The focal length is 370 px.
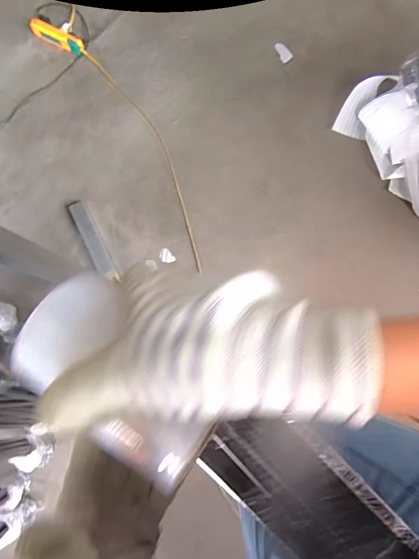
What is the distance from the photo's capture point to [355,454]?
460mm

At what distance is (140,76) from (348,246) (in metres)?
0.873

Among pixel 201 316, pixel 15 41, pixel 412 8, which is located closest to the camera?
pixel 201 316

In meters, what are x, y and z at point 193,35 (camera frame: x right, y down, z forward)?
(-0.055, -0.824, 1.254)

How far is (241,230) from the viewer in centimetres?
116.6

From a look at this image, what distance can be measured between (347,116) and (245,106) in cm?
32.8

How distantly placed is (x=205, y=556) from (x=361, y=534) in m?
1.114

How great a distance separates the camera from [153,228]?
1.170 m

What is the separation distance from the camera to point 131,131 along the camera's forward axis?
1.210m

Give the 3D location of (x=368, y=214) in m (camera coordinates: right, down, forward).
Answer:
(0.487, -0.199, 1.133)

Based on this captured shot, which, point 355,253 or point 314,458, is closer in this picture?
point 314,458

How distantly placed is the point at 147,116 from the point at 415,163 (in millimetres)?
866

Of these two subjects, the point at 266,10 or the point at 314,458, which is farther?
the point at 266,10

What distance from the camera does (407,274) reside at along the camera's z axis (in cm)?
112.6

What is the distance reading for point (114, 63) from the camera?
1232 mm

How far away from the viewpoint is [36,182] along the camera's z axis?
3.907ft

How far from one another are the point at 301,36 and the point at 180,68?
1.383ft

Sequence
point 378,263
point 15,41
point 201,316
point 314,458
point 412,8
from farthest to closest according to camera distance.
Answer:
point 412,8, point 15,41, point 378,263, point 314,458, point 201,316

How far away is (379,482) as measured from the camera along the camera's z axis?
42.8cm

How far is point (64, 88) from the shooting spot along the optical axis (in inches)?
48.41

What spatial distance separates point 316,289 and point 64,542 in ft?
3.511

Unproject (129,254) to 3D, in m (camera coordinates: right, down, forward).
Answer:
(-0.250, -0.078, 1.150)
